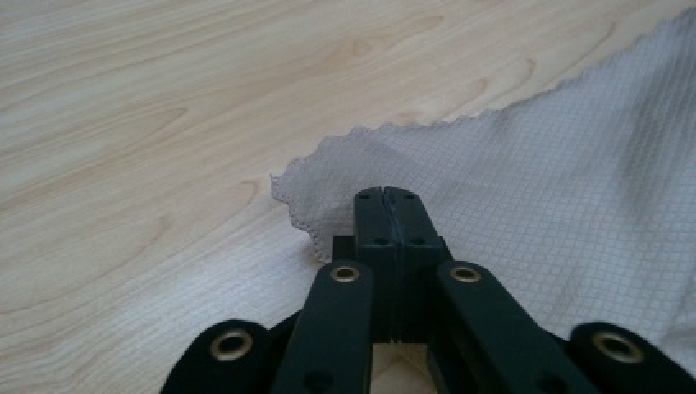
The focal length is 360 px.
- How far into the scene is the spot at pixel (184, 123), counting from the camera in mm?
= 187
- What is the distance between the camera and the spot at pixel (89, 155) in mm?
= 179
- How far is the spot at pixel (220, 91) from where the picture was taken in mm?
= 198
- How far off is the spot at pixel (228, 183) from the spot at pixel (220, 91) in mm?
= 62
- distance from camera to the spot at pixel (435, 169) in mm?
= 151
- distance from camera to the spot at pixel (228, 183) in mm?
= 168
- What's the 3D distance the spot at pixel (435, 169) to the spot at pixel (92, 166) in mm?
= 165
